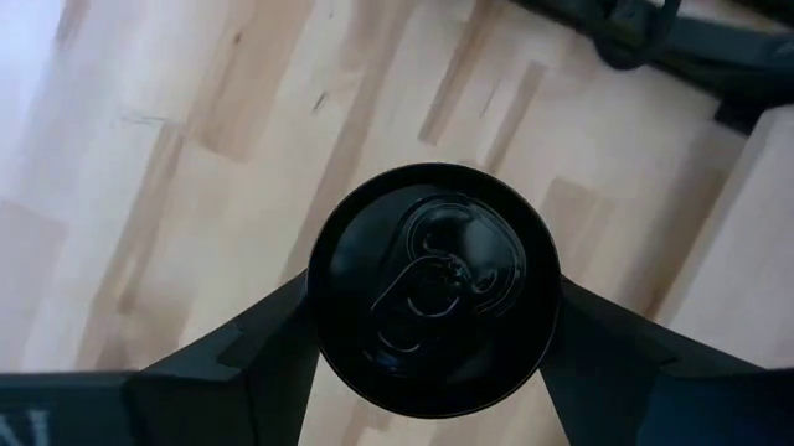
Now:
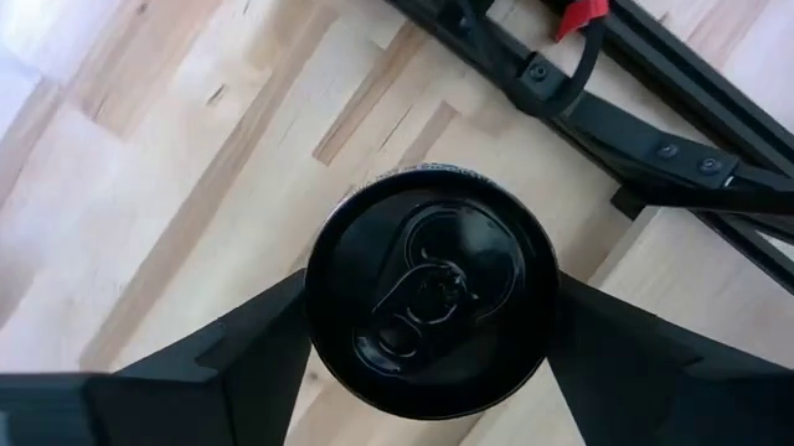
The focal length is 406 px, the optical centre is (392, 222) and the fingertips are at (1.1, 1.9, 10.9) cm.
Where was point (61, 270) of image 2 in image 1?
[210, 297]
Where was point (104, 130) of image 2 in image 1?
[226, 158]
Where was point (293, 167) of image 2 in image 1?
[403, 153]
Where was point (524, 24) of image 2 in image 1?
out of view
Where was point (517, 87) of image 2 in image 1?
[608, 27]
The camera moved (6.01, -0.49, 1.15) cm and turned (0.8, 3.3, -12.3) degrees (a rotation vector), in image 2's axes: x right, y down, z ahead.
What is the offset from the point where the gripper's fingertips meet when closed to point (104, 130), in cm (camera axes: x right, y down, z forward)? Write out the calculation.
Match in image 1: (226, 158)
Lens distortion: small
Without the rotation = (226, 158) rotated by (-0.8, -3.3, 12.3) degrees = (216, 125)
Disparity in x = 216 - 104 = 112 px
Pixels from centre = 216 - 392 = -176 px
Depth = (focal length * move right - pixels from centre * move ahead) / disparity = (406 * 6.01 - (-176) * 1.15) / 112 = (2440.06 - (-202.4)) / 112 = 2642.46 / 112 = 23.6 cm
Right of the camera ≈ -16.9 cm
Down from the camera ≈ -5.4 cm
From the fingertips = (right, down, depth) - fingertips = (-16.9, -5.4, 23.6) - (1.1, 1.9, 10.9) = (-18.0, -7.3, 12.7) cm
Is that point where the fingertips would close? no
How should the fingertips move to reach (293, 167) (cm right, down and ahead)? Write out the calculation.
Match in image 1: (403, 153)
Lens distortion: small
Without the rotation = (403, 153) rotated by (-0.8, -3.3, 12.3) degrees = (394, 160)
Disparity in x = 394 - 293 = 101 px
Pixels from centre = 394 - 392 = 2 px
Depth = (focal length * move right - pixels from centre * move ahead) / disparity = (406 * 6.01 - 2 * 1.15) / 101 = (2440.06 - 2.3) / 101 = 2437.76 / 101 = 24.1 cm
Right of the camera = (x - centre x) * depth / focal length = (293 - 392) * 24.1 / 406 = -5.9 cm
Down from the camera = (y - centre y) * depth / focal length = (167 - 222) * 24.1 / 406 = -3.3 cm
From the fingertips = (right, down, depth) - fingertips = (-5.9, -3.3, 24.1) - (1.1, 1.9, 10.9) = (-7.0, -5.2, 13.2) cm
Is that point where the fingertips would close? no
